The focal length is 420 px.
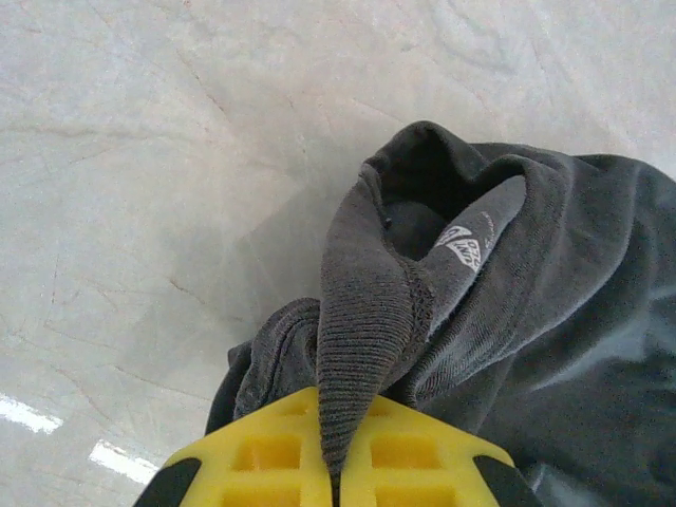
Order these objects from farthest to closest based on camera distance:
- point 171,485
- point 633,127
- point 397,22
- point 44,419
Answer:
1. point 633,127
2. point 397,22
3. point 44,419
4. point 171,485

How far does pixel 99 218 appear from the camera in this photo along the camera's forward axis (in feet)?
0.707

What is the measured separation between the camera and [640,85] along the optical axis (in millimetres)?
334

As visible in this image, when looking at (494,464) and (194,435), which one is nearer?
(494,464)

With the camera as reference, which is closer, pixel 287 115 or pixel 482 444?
pixel 482 444

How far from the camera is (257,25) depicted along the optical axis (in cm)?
23.8

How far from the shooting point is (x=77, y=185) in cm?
21.2

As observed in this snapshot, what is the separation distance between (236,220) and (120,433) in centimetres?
13.1

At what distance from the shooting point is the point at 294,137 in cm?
24.6

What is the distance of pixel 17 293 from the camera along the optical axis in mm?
205

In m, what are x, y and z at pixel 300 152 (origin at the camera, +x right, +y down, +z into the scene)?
(-0.019, -0.061, 0.248)

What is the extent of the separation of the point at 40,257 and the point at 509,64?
1.044ft

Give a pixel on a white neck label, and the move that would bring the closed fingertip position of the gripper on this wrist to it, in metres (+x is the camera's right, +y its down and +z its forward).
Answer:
(465, 248), offset (0.033, -0.037, 0.014)

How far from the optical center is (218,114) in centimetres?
23.3

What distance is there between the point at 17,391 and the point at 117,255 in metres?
0.082

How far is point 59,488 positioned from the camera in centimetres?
21.2

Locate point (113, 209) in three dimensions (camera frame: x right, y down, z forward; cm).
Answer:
(-11.5, -2.4, 21.7)

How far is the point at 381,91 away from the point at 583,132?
17.0 cm

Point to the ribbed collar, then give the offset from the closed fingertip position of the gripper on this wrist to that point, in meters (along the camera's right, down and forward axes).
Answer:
[354,350], offset (0.003, -0.018, -0.020)
